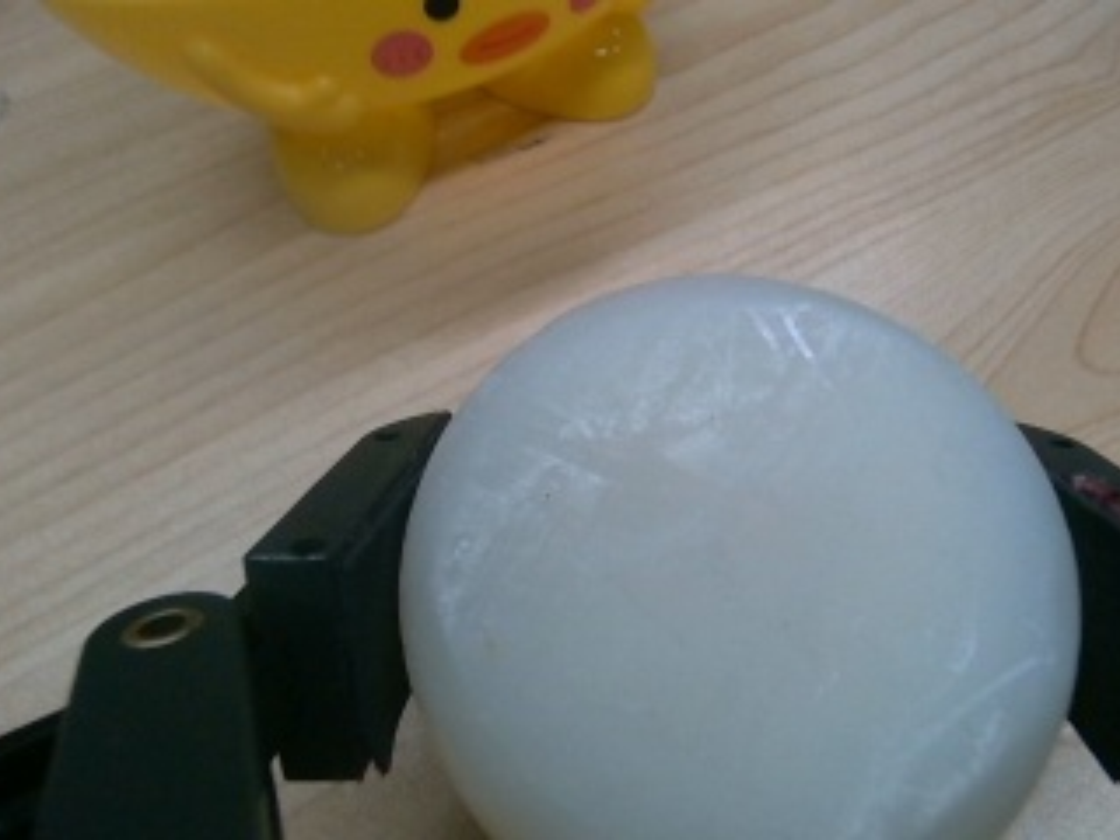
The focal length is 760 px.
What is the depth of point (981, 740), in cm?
6.2
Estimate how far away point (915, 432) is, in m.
0.071
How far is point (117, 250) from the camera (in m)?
0.156
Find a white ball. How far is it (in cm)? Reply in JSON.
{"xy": [743, 603], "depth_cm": 6.5}
